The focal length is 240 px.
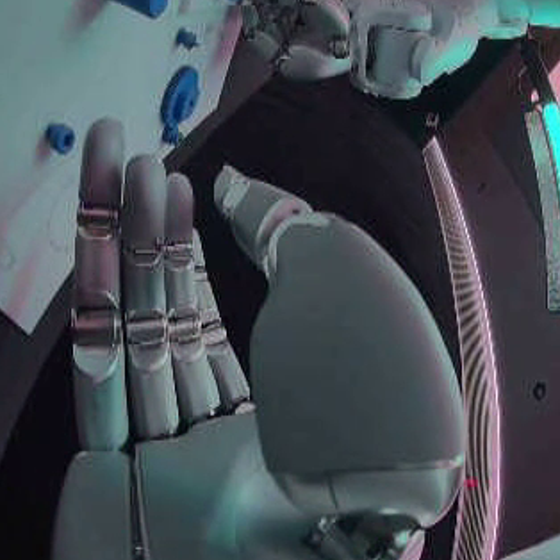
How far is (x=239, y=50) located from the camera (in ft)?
1.09

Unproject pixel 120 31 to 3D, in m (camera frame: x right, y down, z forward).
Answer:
(-0.101, -0.131, 0.101)

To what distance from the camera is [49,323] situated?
178 millimetres

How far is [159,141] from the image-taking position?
250 mm

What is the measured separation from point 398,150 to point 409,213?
0.64 metres

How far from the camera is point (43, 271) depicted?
140 mm

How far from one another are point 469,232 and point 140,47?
2065mm

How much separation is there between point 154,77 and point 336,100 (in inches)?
73.37

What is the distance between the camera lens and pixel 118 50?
0.363ft

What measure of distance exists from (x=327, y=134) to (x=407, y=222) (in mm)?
714

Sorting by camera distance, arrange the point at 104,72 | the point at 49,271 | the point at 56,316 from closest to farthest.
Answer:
the point at 104,72
the point at 49,271
the point at 56,316

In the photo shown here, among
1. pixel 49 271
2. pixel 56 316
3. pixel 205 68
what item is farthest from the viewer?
pixel 205 68

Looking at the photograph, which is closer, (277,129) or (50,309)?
(50,309)

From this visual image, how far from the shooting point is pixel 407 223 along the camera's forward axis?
149.7 cm

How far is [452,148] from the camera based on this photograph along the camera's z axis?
197.2 cm

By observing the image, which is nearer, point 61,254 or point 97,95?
point 97,95

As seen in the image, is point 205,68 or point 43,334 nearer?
point 43,334

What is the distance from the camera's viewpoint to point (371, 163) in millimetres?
1550

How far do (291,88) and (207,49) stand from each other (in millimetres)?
1446

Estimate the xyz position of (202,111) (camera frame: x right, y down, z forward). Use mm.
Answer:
(-120, -216, 333)

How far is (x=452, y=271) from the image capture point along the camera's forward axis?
58.59 inches

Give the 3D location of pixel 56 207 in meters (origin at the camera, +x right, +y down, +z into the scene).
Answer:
(-0.167, -0.043, 0.128)

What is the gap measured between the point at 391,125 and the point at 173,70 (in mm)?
2454
